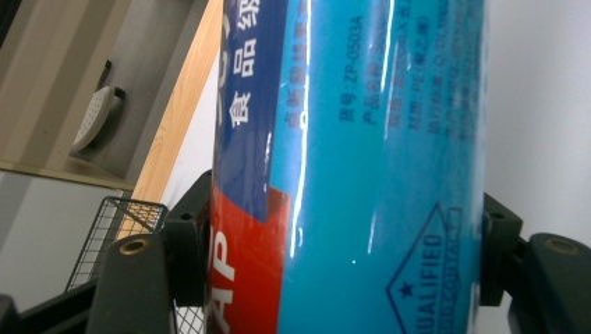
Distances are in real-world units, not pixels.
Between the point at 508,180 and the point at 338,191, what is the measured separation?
213mm

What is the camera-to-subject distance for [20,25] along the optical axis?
0.97 meters

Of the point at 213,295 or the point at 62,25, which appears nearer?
the point at 213,295

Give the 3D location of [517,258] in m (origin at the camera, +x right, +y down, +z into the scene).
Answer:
(0.054, 0.022, 0.074)

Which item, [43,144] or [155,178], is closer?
[155,178]

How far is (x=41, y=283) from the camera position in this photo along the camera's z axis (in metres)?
1.09

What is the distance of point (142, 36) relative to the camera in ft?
5.39

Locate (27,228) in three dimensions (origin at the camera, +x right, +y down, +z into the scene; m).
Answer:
(-0.926, 0.214, 1.035)

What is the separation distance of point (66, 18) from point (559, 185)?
1.41m

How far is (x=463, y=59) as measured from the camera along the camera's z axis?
0.200 feet

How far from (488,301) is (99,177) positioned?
4.903ft

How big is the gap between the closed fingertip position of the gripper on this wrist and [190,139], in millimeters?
320

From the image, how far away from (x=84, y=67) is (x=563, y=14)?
138.3 cm

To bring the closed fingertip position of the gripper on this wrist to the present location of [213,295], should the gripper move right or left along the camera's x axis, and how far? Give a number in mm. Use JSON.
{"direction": "left", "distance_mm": 29}

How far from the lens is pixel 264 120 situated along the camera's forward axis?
61mm

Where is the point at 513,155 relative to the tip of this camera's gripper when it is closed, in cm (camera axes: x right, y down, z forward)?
(14.6, -1.6, 10.1)

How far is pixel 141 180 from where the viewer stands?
1.496 ft

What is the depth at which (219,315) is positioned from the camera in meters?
0.07

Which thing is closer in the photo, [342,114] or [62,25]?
[342,114]

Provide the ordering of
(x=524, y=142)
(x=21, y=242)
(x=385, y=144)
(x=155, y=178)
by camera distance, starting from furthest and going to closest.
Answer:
(x=21, y=242), (x=155, y=178), (x=524, y=142), (x=385, y=144)

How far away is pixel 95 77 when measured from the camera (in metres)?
1.18

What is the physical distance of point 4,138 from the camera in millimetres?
998

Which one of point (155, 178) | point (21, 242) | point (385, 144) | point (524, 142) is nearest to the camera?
point (385, 144)

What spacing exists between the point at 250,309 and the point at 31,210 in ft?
4.39

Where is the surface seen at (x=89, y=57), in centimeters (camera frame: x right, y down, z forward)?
(-78.5, -41.8, 114.4)

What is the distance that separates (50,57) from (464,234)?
4.574 feet

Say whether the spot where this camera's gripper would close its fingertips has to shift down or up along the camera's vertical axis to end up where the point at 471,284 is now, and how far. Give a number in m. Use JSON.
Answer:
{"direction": "down", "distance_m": 0.018}
